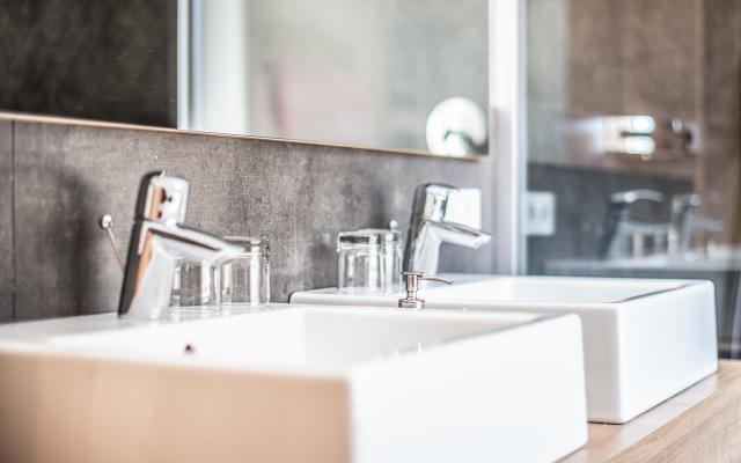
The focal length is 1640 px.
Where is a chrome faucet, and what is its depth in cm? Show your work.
Location: (162, 247)
Endpoints: (142, 318), (181, 178)
Size in pixels = √((181 - 142)² + (318 - 178)²) = 145 px
Physical size ≈ 16.9 cm
Depth = focal length · physical size / size in pixels = 1640 · 16.9 / 145 = 191.1 cm
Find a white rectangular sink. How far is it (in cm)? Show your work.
Location: (614, 328)
Endpoints: (298, 293), (714, 352)
Size in pixels = √((714 - 298)² + (352 - 293)²) = 420 px
Physical size ≈ 55.7 cm
Depth = focal length · physical size / size in pixels = 1640 · 55.7 / 420 = 217.5 cm
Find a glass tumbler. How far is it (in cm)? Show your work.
Location: (247, 276)
Endpoints: (240, 310), (254, 237)
Size in pixels = √((254 - 240)² + (310 - 237)²) = 74 px
Physical size ≈ 9.7 cm
Depth = focal length · physical size / size in pixels = 1640 · 9.7 / 74 = 215.0 cm
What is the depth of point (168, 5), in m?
2.035
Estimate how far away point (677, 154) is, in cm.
276.7
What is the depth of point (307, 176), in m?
2.374
